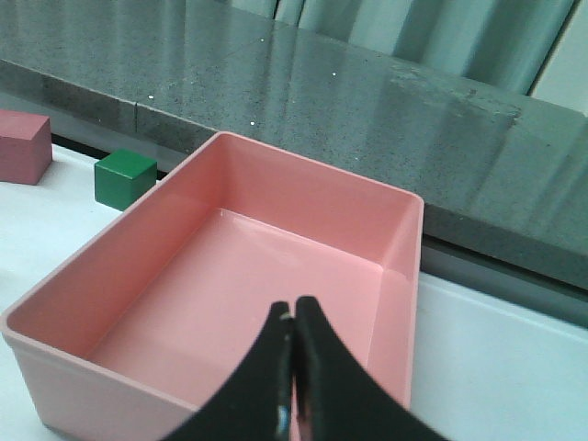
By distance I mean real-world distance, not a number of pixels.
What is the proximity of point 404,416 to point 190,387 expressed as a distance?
1.030ft

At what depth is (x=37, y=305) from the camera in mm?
278

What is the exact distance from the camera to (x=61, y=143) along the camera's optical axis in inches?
22.87

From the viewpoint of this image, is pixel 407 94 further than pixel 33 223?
Yes

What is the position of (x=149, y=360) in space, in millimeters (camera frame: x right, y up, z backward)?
(-117, -118, -357)

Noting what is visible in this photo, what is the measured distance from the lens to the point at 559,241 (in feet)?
1.573

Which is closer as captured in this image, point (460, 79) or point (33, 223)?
point (33, 223)

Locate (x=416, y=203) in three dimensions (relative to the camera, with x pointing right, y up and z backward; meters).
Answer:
(0.124, 0.008, -0.468)

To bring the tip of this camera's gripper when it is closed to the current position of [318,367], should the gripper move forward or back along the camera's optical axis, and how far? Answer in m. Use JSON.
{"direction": "back", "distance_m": 0.036}

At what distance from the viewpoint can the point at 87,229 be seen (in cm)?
47.4

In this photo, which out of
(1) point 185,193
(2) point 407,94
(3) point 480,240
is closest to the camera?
(1) point 185,193

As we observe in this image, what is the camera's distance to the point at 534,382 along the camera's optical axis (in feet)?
1.420

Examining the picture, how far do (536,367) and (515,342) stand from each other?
0.031 metres

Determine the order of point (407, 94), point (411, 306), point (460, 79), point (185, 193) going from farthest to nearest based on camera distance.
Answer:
1. point (460, 79)
2. point (407, 94)
3. point (185, 193)
4. point (411, 306)

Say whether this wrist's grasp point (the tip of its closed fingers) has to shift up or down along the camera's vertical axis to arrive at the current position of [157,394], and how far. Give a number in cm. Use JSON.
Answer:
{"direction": "down", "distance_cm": 6.5}

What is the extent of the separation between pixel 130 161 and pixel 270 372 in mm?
472

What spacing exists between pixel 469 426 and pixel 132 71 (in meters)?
0.563

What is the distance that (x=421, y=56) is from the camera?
98.3cm

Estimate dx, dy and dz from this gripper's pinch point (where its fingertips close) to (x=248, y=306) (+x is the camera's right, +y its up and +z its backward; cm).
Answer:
(-4.7, -5.8, -30.8)

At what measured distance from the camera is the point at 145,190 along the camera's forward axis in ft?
1.675

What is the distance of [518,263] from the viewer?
0.490 metres

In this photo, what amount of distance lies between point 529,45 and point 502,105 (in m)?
0.158

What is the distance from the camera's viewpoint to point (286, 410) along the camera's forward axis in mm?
69

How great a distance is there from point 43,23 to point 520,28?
863 millimetres

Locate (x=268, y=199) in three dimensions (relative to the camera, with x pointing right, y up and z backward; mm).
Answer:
(-33, 13, -518)

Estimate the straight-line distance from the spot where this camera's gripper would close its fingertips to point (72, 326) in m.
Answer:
0.262
